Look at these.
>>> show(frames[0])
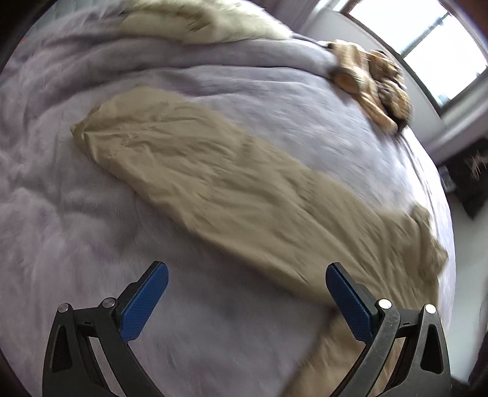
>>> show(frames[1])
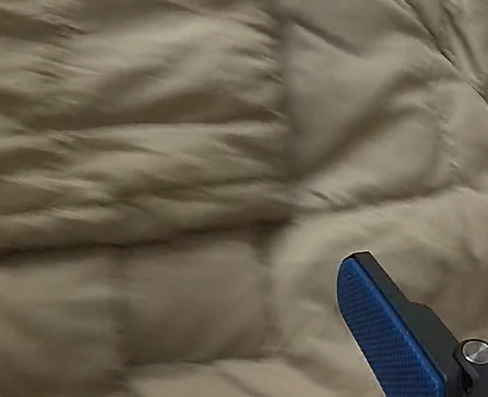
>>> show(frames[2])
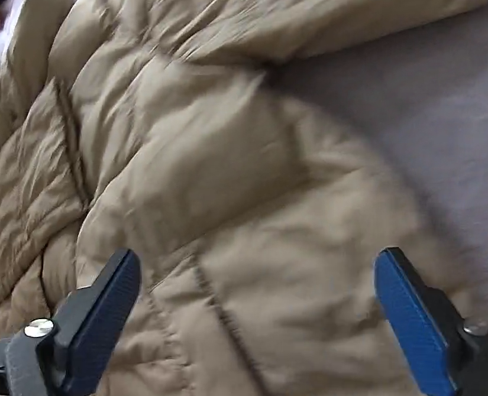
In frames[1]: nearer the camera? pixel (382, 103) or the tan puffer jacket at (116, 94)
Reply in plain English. I'd say the tan puffer jacket at (116, 94).
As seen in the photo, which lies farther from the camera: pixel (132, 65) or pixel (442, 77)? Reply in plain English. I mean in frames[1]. Pixel (442, 77) is deeper.
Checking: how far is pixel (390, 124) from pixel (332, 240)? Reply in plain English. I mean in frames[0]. Estimated: 22.5 in.
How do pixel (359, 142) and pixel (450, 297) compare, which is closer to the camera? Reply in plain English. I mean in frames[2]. I'd say pixel (450, 297).
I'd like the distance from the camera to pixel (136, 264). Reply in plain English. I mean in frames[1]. Roughly 6.6 in from the viewpoint.
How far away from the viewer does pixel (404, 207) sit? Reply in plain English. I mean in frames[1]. It's roughly 8.4 in from the lens.
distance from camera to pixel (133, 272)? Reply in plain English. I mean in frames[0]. 5.7 in.
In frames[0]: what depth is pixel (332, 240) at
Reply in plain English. Close to 8.5 in.
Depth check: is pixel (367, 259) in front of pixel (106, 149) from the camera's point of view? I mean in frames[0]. No
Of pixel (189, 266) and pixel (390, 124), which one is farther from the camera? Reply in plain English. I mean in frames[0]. The farther one is pixel (390, 124).
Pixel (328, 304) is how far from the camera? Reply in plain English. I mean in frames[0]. Roughly 7.3 in from the viewpoint.
